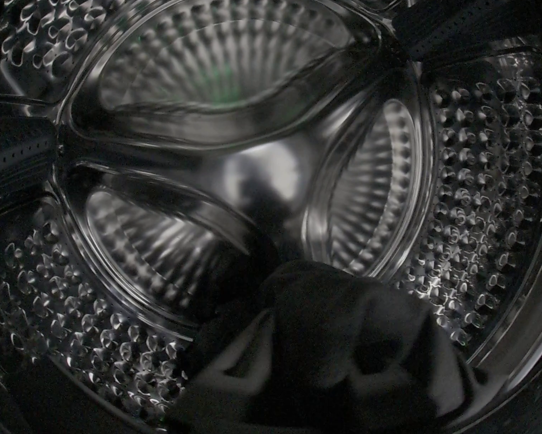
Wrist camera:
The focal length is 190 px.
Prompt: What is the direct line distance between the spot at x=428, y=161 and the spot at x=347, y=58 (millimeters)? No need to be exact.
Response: They're about 198 mm apart.

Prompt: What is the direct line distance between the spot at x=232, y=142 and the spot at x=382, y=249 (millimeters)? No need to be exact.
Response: It's about 264 mm.

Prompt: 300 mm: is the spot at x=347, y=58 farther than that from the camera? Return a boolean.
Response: False

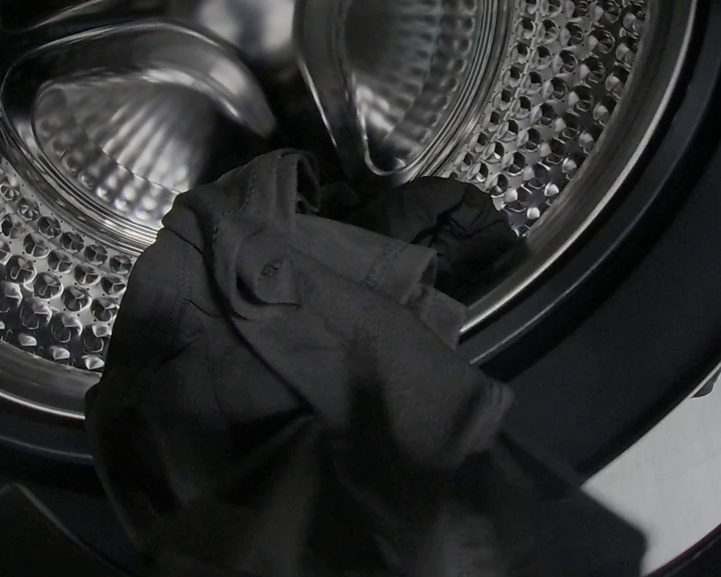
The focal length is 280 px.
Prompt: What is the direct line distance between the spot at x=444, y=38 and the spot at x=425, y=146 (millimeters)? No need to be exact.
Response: They're about 126 mm apart.

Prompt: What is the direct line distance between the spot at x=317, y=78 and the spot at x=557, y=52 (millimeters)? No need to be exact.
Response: It's about 223 mm.

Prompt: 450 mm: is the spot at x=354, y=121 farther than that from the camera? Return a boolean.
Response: False

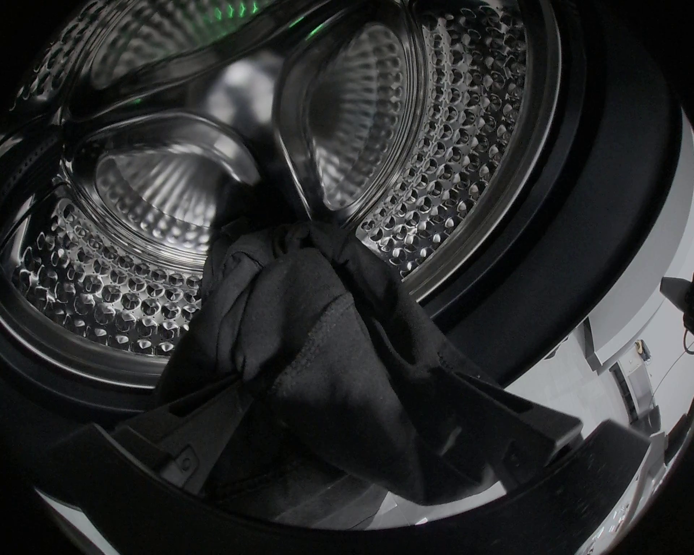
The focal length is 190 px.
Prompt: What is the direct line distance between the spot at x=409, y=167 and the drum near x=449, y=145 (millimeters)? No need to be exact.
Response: They're about 73 mm apart.

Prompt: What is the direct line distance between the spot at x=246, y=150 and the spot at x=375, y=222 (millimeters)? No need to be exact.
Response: It's about 219 mm.

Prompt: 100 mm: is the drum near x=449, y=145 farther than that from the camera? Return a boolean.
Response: True

